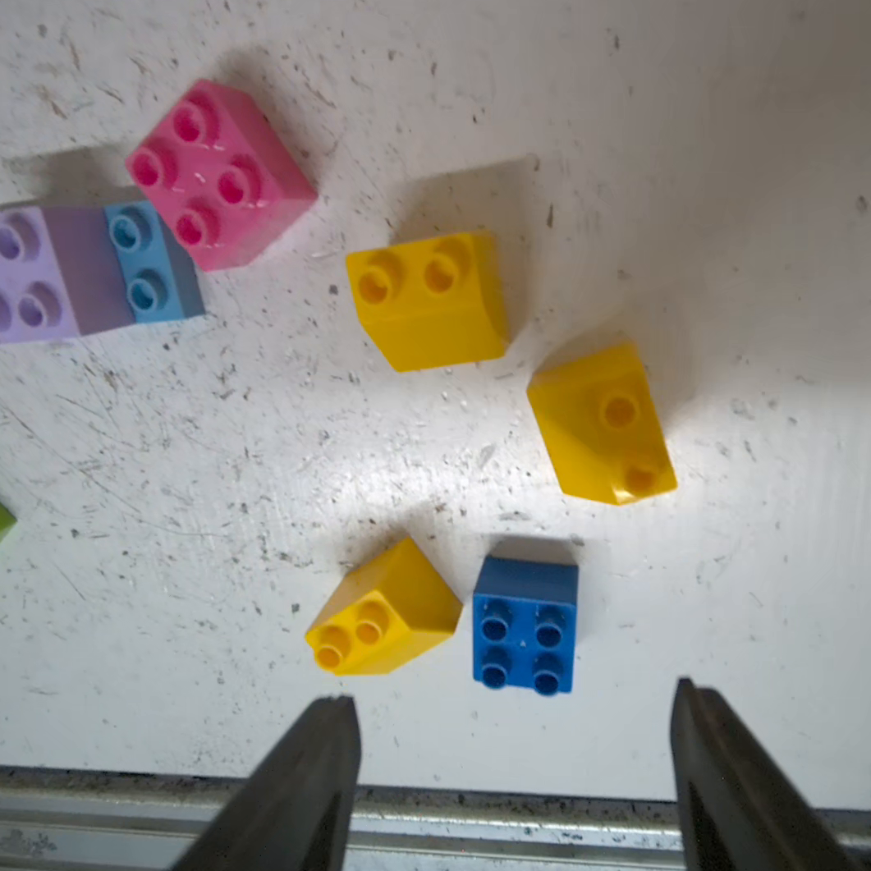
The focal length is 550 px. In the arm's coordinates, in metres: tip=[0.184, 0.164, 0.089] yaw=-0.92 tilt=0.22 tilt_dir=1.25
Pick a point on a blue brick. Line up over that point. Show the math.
Blue brick: at (522, 603)
Spot straight below the gripper: (539, 510)
Gap right in the image ~ -0.004 m
Gap up in the image ~ -0.021 m
Image right, in the arm's axes = (cos(yaw), sin(yaw)) = (cos(-0.92), sin(-0.92)) = (0.606, -0.796)
Image up, in the arm's axes = (-sin(yaw), cos(yaw)) = (0.796, 0.606)
Move = gap right * image right + gap up * image up = -0.004 * (0.606, -0.796) + (-0.021) * (0.796, 0.606) = (-0.019, -0.010) m
Target = tip + move = (0.184, 0.164) + (-0.019, -0.010) = (0.165, 0.154) m
Length of the move = sqrt((-0.019)**2 + (-0.010)**2) = 0.021 m
Lined up before moving (within 0.02 m)? 0.021 >= 0.02, so no
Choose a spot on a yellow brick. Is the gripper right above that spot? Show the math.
Yellow brick: at (424, 289)
Spot straight below the gripper: (539, 510)
Gap right in the image ~ -0.027 m
Gap up in the image ~ 0.066 m
Image right, in the arm's axes = (cos(yaw), sin(yaw)) = (cos(-0.92), sin(-0.92)) = (0.606, -0.796)
Image up, in the arm's axes = (-sin(yaw), cos(yaw)) = (0.796, 0.606)
Move = gap right * image right + gap up * image up = -0.027 * (0.606, -0.796) + 0.066 * (0.796, 0.606) = (0.036, 0.061) m
Target = tip + move = (0.184, 0.164) + (0.036, 0.061) = (0.220, 0.225) m
Length of the move = sqrt(0.036**2 + 0.061**2) = 0.071 m
Lined up (within 0.02 m)? 0.071 >= 0.02, so no
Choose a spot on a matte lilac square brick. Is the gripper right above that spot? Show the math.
Matte lilac square brick: at (35, 261)
Spot straight below the gripper: (539, 510)
Gap right in the image ~ -0.131 m
Gap up in the image ~ 0.070 m
Image right, in the arm's axes = (cos(yaw), sin(yaw)) = (cos(-0.92), sin(-0.92)) = (0.606, -0.796)
Image up, in the arm's axes = (-sin(yaw), cos(yaw)) = (0.796, 0.606)
Move = gap right * image right + gap up * image up = -0.131 * (0.606, -0.796) + 0.070 * (0.796, 0.606) = (-0.024, 0.147) m
Target = tip + move = (0.184, 0.164) + (-0.024, 0.147) = (0.160, 0.311) m
Length of the move = sqrt((-0.024)**2 + 0.147**2) = 0.149 m
Lined up (within 0.02 m)? 0.149 >= 0.02, so no
